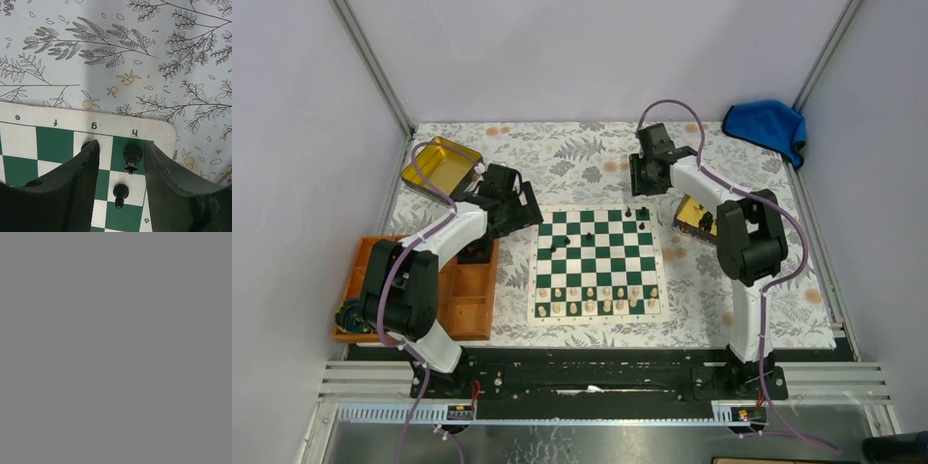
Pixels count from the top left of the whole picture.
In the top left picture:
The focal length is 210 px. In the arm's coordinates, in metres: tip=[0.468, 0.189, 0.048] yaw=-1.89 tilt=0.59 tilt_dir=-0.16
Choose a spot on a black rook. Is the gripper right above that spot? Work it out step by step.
Black rook: pixel (132, 156)
Where the gripper would land: (127, 125)
Error right in the image ≈ 0.006 m
Error up in the image ≈ -0.024 m
Image right, in the arm's axes = (cos(yaw), sin(yaw)) = (cos(-1.89), sin(-1.89)) = (-0.314, -0.949)
Image up, in the arm's axes = (-sin(yaw), cos(yaw)) = (0.949, -0.314)
Move = error right * image right + error up * image up = 0.006 * (-0.314, -0.949) + (-0.024) * (0.949, -0.314) = (-0.025, 0.002) m
Target = tip + move = (0.468, 0.189) + (-0.025, 0.002) = (0.443, 0.191) m
Distance to move = sqrt((-0.025)^2 + 0.002^2) = 0.025 m
Lined up (within 0.02 m)? 0.025 >= 0.02, so no
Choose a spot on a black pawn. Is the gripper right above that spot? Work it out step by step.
Black pawn: pixel (121, 193)
Where the gripper would land: (127, 125)
Error right in the image ≈ -0.005 m
Error up in the image ≈ -0.067 m
Image right, in the arm's axes = (cos(yaw), sin(yaw)) = (cos(-1.89), sin(-1.89)) = (-0.314, -0.949)
Image up, in the arm's axes = (-sin(yaw), cos(yaw)) = (0.949, -0.314)
Move = error right * image right + error up * image up = -0.005 * (-0.314, -0.949) + (-0.067) * (0.949, -0.314) = (-0.062, 0.026) m
Target = tip + move = (0.468, 0.189) + (-0.062, 0.026) = (0.406, 0.215) m
Distance to move = sqrt((-0.062)^2 + 0.026^2) = 0.067 m
Lined up (within 0.02 m)? 0.067 >= 0.02, so no
